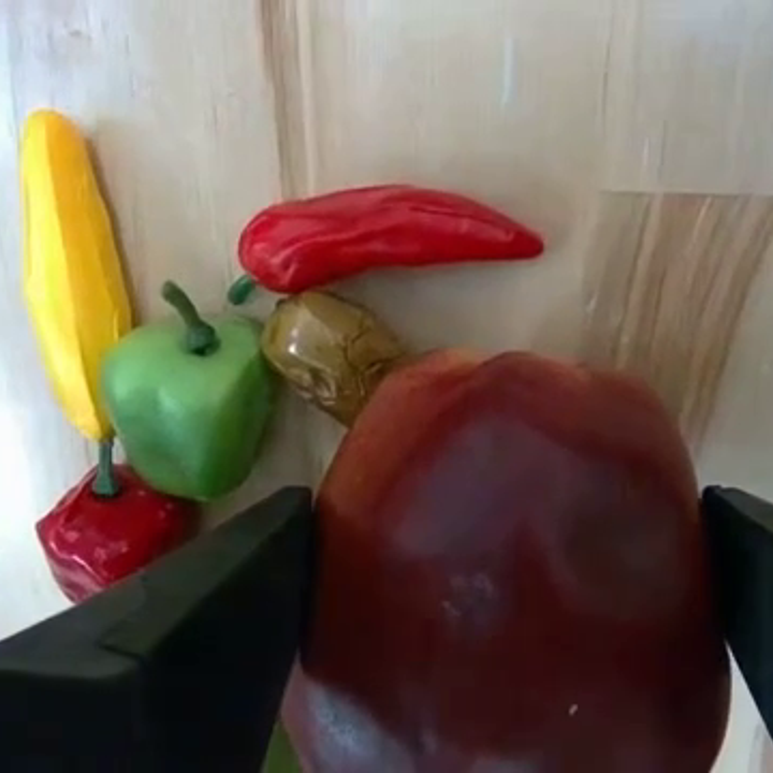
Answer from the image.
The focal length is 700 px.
> Rotate the picture so its right edge becomes the top. Is the small green fruit at (183, 409) now below or above the dark red round fruit at (503, 561)?
Below
> With y measured upward from the image's bottom edge, is the y of the red chili at (376, 232) less than the y of the small green fruit at (183, 409)?
No
> To centre the dark red round fruit at (503, 561) in the photo, should the dark red round fruit at (503, 561) be slid right or left, as seen from the camera?
Left
> If the items were listed from top to bottom as they appear in the image, would the small green fruit at (183, 409) come after the dark red round fruit at (503, 561)?
No
> If I put my fingers on the right side of the small green fruit at (183, 409), from the camera's view, are they between the small green fruit at (183, 409) and the red chili at (376, 232)?
Yes
